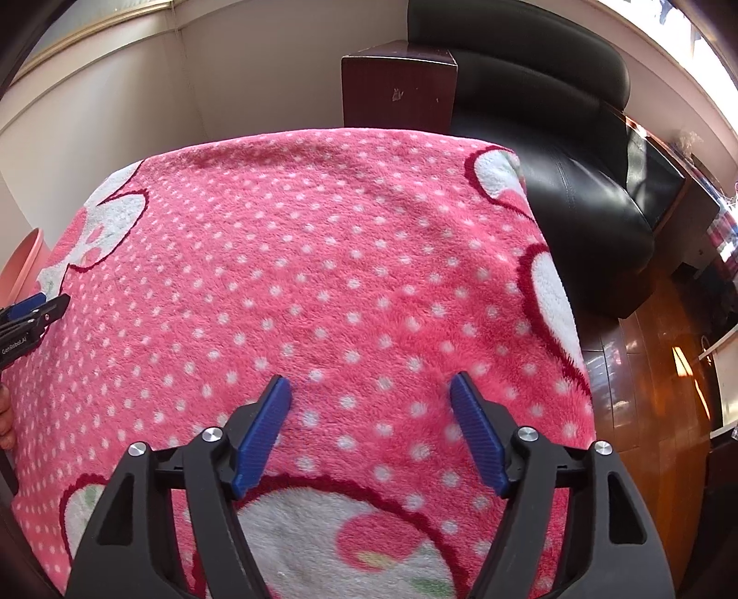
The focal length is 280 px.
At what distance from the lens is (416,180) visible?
0.194 meters

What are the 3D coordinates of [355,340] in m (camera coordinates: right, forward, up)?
(-0.007, 0.133, -0.017)

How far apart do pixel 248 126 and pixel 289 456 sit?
146.9 cm

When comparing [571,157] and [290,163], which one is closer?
[290,163]

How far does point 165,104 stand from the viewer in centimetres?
76.3

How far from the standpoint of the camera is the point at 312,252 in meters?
0.164

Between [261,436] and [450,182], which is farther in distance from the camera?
[450,182]

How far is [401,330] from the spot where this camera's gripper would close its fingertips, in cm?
2.8

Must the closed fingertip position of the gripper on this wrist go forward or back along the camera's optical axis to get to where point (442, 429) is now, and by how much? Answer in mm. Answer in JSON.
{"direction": "back", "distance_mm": 21}

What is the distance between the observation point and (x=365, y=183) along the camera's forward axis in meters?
0.197

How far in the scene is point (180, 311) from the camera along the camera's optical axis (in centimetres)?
14.2

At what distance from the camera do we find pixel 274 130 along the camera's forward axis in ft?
3.691

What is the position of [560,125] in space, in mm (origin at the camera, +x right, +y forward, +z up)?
(595, 607, 558)

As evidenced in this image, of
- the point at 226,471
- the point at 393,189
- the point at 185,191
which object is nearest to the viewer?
the point at 226,471

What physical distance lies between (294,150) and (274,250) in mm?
116

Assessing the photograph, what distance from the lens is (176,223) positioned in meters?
0.185

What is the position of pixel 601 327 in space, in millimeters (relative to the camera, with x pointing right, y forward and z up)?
(752, 696, -79)

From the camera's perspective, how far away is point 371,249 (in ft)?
0.536

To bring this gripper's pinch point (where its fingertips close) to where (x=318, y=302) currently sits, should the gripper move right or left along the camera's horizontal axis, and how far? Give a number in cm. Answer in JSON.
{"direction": "left", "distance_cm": 2.8}

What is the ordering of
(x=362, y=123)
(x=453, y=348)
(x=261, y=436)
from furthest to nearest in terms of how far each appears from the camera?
1. (x=362, y=123)
2. (x=453, y=348)
3. (x=261, y=436)

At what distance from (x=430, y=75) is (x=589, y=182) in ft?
1.452

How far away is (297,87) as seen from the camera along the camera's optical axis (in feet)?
3.031

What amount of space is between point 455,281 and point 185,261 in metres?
0.173

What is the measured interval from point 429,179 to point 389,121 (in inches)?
11.45

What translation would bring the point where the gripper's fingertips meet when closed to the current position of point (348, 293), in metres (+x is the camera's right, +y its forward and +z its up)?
(-0.013, 0.018, 0.042)

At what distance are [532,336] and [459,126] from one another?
0.624 m

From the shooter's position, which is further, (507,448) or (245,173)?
(245,173)
